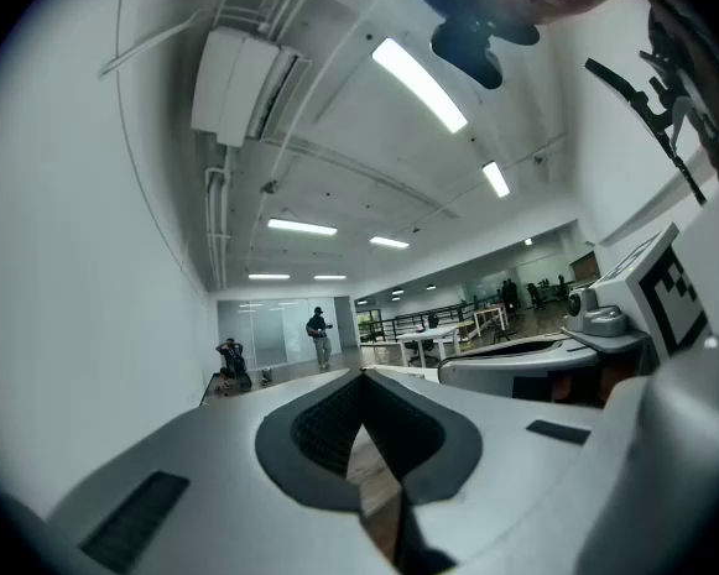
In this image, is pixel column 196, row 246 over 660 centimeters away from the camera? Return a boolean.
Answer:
False
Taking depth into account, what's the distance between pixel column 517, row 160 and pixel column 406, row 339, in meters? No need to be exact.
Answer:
About 3.92 meters.
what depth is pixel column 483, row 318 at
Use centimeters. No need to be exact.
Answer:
About 526 centimeters.
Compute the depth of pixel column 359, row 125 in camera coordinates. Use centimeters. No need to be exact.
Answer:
About 195 centimeters.
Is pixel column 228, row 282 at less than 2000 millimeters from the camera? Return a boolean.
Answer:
False
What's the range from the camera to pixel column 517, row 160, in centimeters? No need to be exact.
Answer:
About 241 centimeters.
